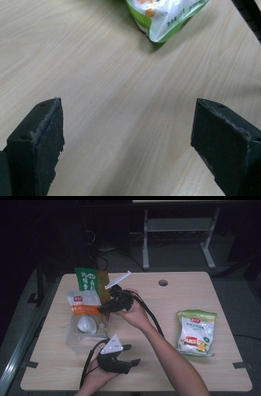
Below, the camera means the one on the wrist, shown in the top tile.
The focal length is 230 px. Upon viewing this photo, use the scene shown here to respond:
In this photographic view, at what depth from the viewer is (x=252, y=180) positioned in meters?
0.075

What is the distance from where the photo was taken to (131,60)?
237 mm

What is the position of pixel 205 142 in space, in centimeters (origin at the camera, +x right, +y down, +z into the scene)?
(3.1, 1.8, 9.7)

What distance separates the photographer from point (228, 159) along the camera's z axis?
81 mm

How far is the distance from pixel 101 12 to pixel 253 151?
0.837 feet

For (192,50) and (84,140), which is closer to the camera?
(84,140)

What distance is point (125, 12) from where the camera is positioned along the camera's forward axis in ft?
0.962

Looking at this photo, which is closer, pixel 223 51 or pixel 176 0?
pixel 176 0

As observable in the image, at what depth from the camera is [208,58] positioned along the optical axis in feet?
0.864

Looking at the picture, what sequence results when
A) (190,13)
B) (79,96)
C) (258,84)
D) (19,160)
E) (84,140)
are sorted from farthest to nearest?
(190,13) > (258,84) > (79,96) > (84,140) > (19,160)

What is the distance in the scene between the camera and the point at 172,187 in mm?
161

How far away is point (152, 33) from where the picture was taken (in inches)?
9.65

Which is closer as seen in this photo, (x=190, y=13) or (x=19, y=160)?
(x=19, y=160)

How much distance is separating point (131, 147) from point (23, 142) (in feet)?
0.379

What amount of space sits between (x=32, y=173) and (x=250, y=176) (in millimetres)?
68

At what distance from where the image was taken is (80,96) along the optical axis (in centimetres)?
19.5

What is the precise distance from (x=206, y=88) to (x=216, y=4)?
7.10 inches

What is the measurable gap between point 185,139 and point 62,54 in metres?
0.140

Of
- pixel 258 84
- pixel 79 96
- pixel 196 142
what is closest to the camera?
pixel 196 142

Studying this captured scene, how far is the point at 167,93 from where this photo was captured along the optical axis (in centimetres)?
21.7

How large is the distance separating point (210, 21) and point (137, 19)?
0.115 metres

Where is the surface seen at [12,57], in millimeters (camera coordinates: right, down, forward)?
(-113, -39, 208)

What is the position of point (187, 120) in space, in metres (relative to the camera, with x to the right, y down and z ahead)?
(0.048, 0.019, 0.201)
